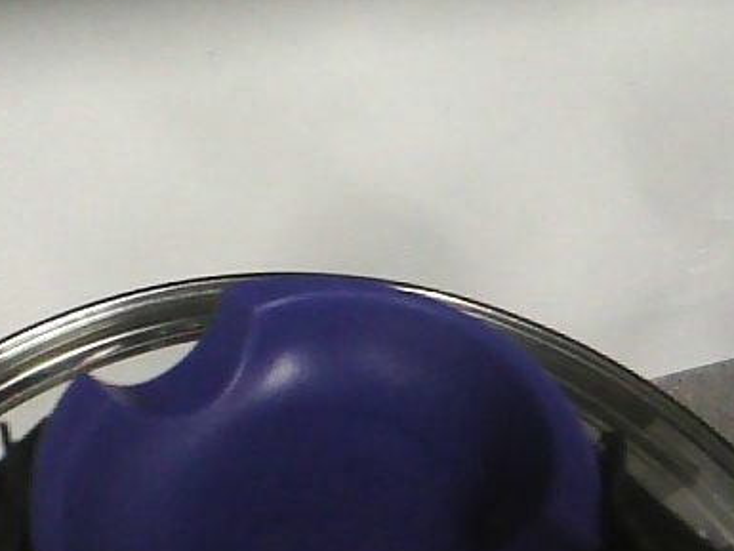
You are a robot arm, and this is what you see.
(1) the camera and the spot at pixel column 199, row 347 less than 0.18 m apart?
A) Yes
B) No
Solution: A
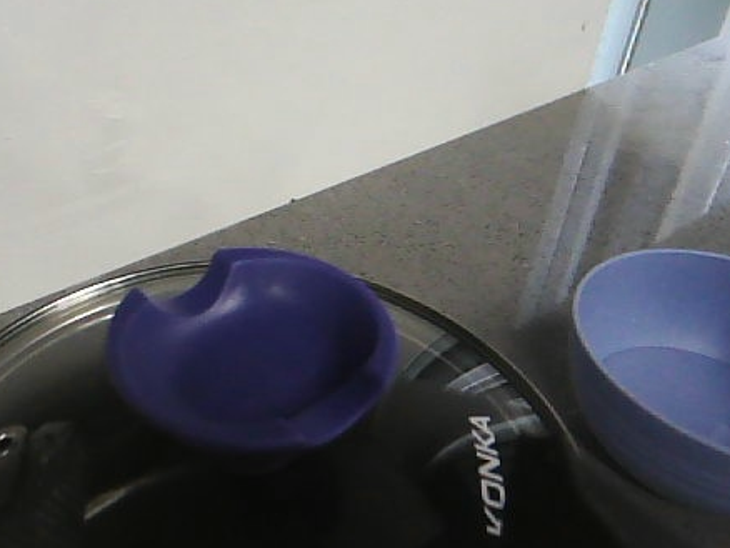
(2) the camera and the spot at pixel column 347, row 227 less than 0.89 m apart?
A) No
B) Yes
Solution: B
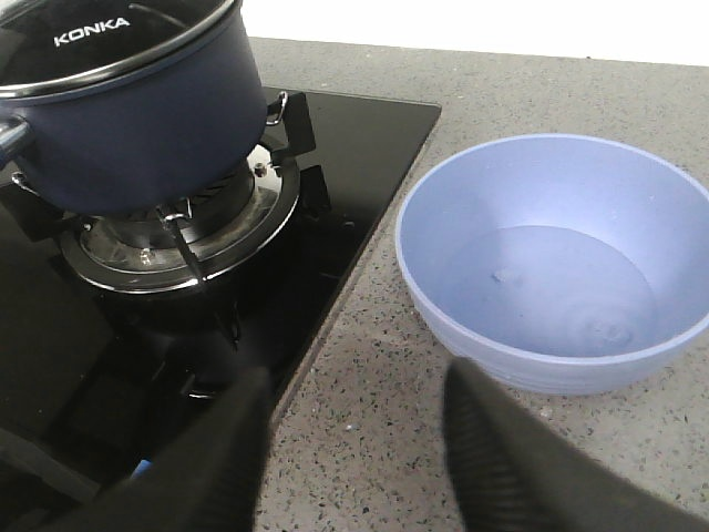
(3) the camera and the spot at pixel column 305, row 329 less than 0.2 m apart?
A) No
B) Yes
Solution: A
